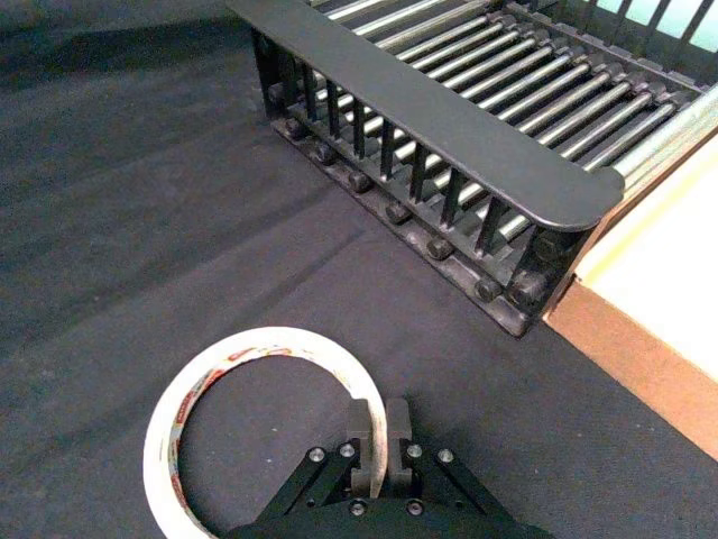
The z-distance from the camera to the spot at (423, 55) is 0.337 m.
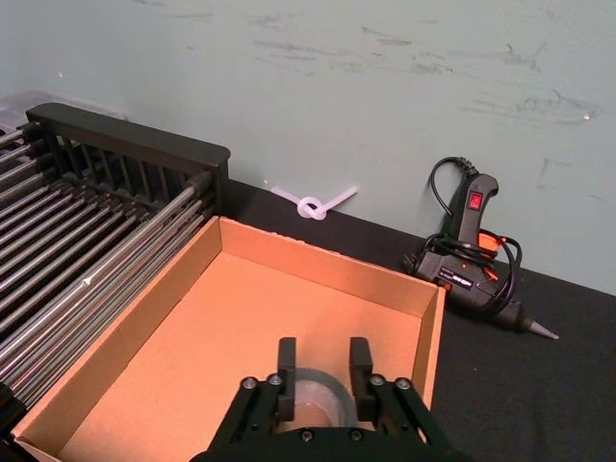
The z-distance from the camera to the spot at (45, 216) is 0.366 m.
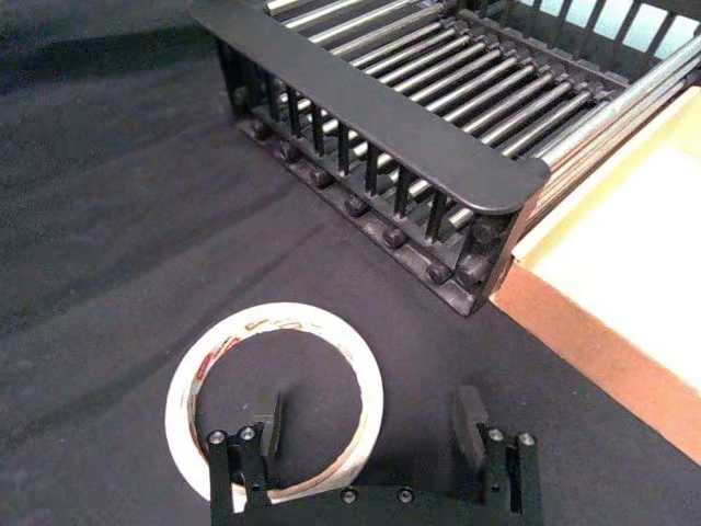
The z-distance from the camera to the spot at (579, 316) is 0.186 m.
